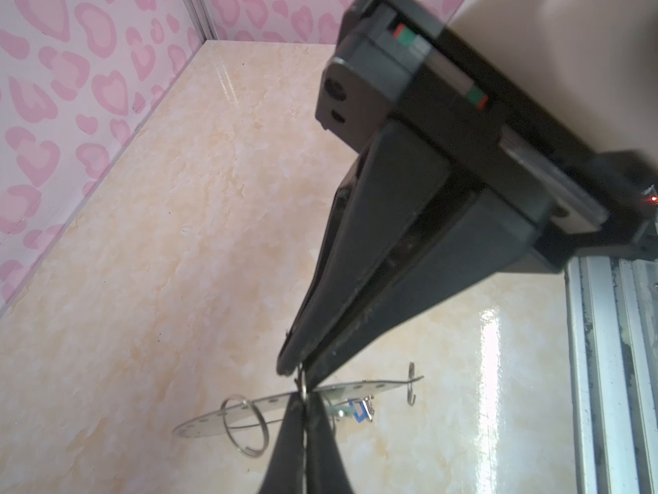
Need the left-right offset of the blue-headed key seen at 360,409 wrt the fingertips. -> 58 millimetres to the right
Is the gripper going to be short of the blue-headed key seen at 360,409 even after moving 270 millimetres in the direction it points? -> no
